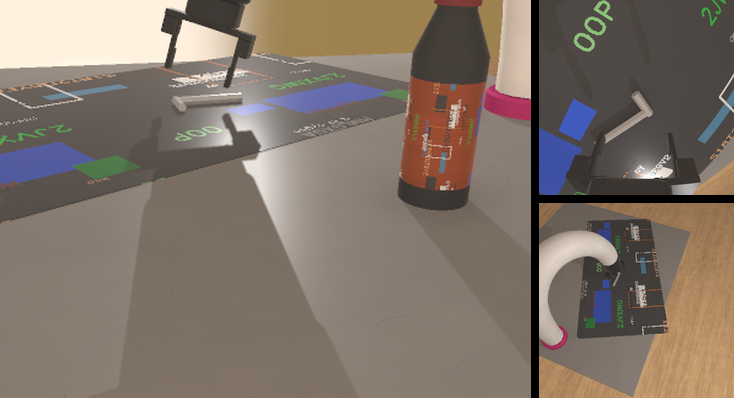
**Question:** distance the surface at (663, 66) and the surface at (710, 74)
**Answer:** 0.067 metres

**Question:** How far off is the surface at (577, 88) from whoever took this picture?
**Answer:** 0.143 metres

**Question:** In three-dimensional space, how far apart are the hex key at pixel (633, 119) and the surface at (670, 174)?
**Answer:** 0.138 metres

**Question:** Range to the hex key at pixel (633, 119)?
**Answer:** 0.160 metres

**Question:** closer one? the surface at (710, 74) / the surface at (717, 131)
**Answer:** The surface at (710, 74)

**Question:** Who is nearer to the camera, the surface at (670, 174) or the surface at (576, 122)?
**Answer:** The surface at (576, 122)

